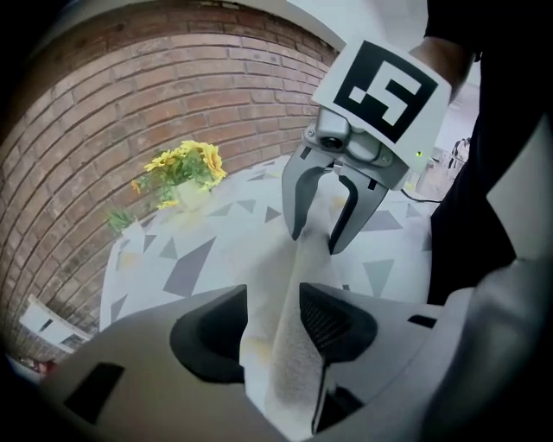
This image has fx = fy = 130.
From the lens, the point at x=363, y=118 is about 6.5 cm away.
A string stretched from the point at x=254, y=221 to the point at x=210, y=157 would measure 18.1 cm.
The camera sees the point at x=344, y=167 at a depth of 10.7 cm.
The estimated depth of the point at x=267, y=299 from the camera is 14.4 cm.
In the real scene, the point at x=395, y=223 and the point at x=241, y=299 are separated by 29.4 cm, point to point.
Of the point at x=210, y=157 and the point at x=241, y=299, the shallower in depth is the point at x=241, y=299.
